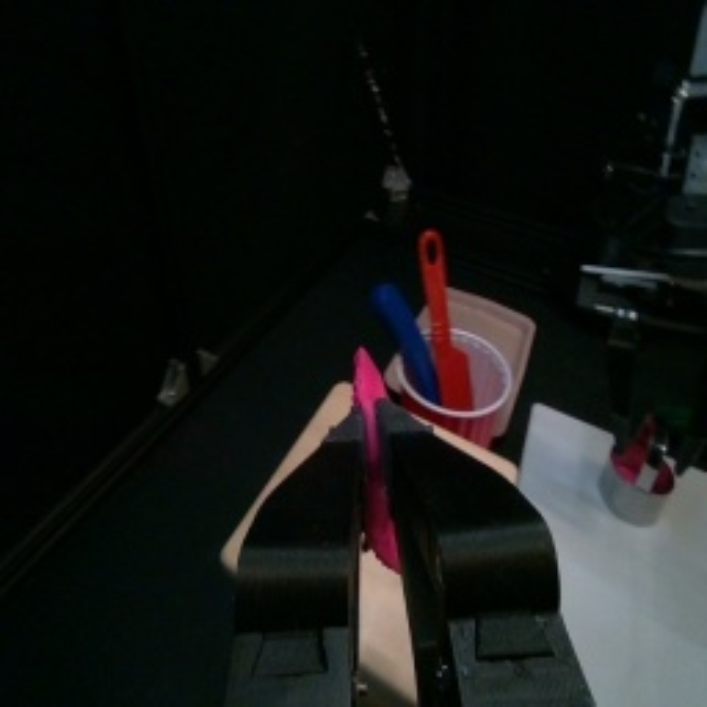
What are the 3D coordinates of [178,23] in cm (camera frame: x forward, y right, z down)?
(41.7, -17.2, -24.2)

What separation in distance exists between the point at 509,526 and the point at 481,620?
0.01 metres

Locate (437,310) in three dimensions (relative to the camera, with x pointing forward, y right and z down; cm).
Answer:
(44.0, 8.5, -3.3)

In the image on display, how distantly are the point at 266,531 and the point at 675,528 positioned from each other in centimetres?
44.3

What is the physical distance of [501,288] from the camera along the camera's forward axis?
0.67 metres

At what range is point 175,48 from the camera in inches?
16.54

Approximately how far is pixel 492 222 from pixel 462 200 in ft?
0.25

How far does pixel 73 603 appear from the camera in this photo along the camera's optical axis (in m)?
0.35

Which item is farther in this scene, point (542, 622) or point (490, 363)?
point (490, 363)

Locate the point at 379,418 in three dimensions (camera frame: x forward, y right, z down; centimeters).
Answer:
(12.7, 0.8, 1.4)

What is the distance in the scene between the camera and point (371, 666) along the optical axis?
21.4cm

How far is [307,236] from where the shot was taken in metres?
0.68

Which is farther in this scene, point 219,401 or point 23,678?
point 219,401

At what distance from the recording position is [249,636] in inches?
2.75

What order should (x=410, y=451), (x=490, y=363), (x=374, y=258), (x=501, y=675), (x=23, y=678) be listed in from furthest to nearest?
(x=374, y=258) > (x=490, y=363) > (x=23, y=678) > (x=410, y=451) > (x=501, y=675)

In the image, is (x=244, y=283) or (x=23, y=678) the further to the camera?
(x=244, y=283)

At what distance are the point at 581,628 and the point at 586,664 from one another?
0.02m

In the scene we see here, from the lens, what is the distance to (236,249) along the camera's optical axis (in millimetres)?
552

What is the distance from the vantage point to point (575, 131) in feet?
2.41

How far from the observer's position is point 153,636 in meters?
0.33

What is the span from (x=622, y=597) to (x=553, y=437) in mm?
135

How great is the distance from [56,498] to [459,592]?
18.05 inches

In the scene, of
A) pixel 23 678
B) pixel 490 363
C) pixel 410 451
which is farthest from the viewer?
pixel 490 363
